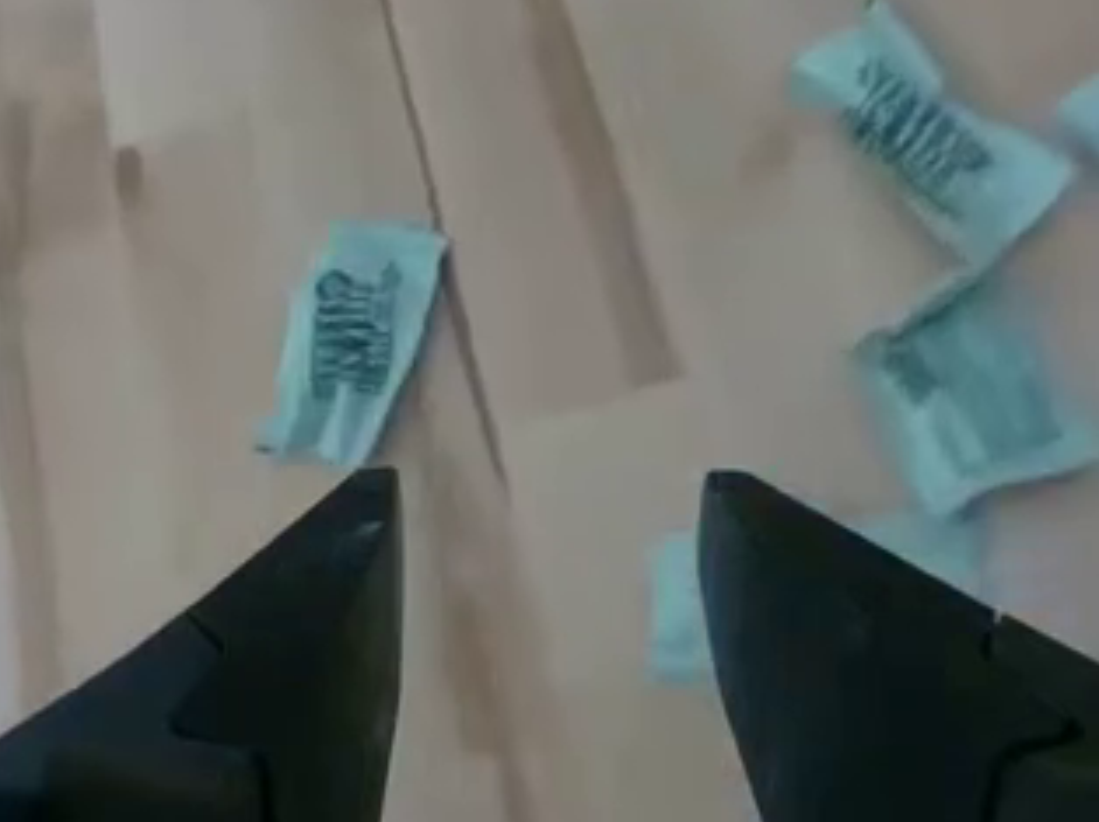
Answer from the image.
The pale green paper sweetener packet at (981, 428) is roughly 3 centimetres across.
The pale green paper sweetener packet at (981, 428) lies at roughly 21 centimetres from the camera.
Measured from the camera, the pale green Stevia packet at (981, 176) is 23 centimetres away.
